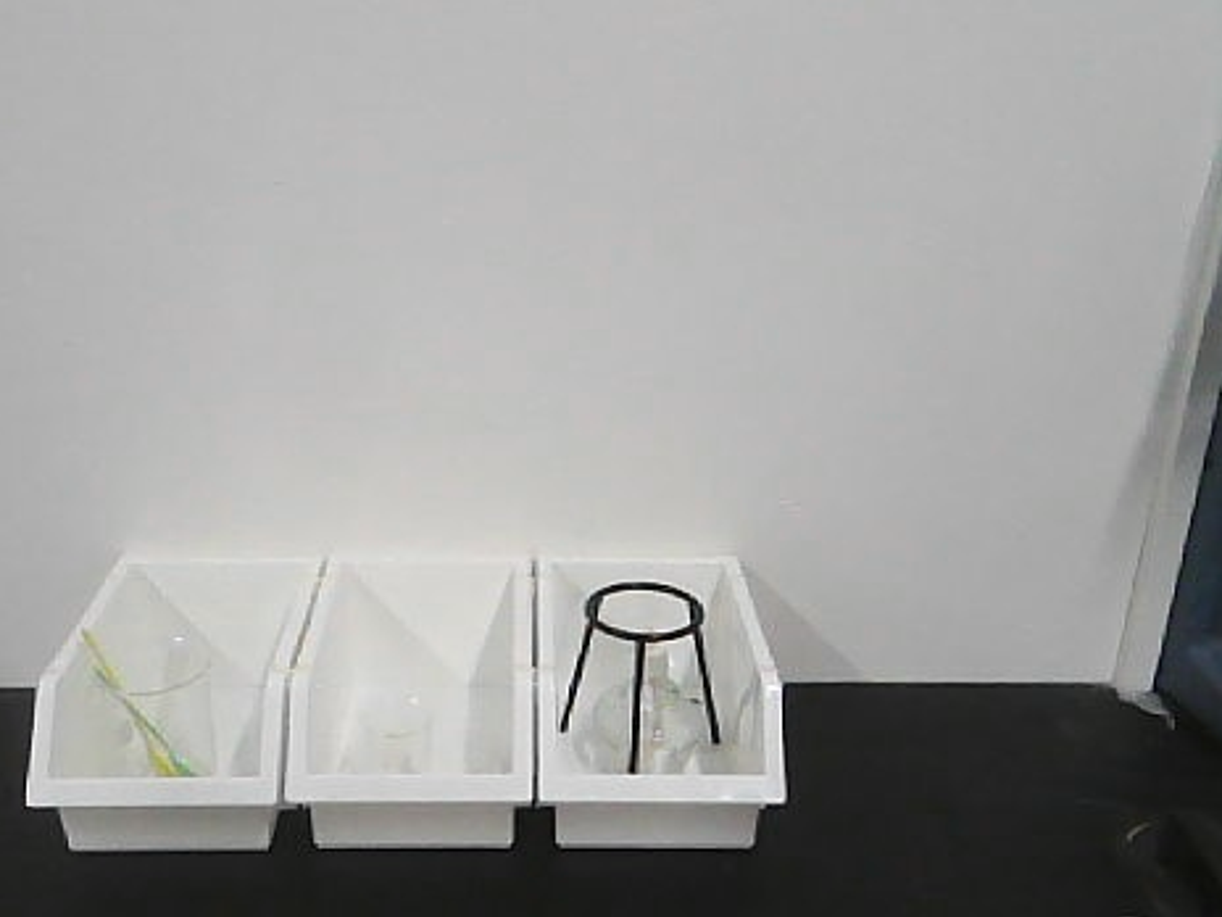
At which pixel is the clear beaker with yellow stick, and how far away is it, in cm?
(167, 704), 98.5 cm
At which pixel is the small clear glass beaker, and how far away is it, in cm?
(398, 720), 96.9 cm
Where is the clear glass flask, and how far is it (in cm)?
(672, 744), 91.1 cm
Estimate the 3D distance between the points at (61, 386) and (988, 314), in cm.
66.7
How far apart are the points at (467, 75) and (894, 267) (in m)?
0.322
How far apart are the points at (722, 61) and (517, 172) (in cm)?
15.1
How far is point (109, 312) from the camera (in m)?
0.918
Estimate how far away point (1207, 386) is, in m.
0.920
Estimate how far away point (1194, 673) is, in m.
0.971
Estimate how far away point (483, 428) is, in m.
0.949
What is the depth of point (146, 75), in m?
0.853
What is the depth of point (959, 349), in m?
0.927
